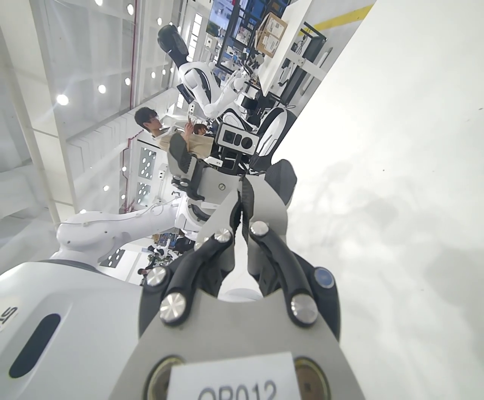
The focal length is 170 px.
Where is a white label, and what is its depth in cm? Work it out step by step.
Location: (231, 374)
Edge pixels: (170, 375), (296, 375)
Apparent size = 296 − 170 = 126 px
Physical size ≈ 3.2 cm
Depth = focal length × physical size / apparent size = 170 × 3.2 / 126 = 4.3 cm
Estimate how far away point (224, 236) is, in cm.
8.6
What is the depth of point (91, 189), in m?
4.325
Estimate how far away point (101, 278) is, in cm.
35.0
